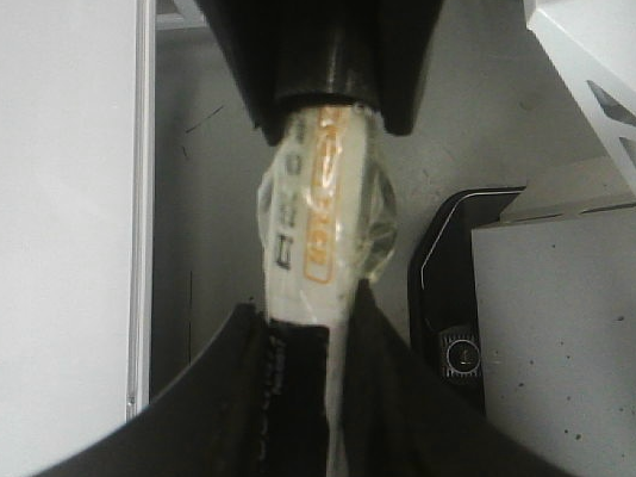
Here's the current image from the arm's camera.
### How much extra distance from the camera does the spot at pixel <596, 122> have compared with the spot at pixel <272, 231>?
14.2 inches

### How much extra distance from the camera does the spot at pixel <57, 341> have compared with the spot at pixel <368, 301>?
10.2 inches

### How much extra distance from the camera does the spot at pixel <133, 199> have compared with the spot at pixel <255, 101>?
12.7 inches

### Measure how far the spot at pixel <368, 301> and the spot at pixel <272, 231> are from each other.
0.9 inches

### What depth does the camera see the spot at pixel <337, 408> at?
4.4 inches

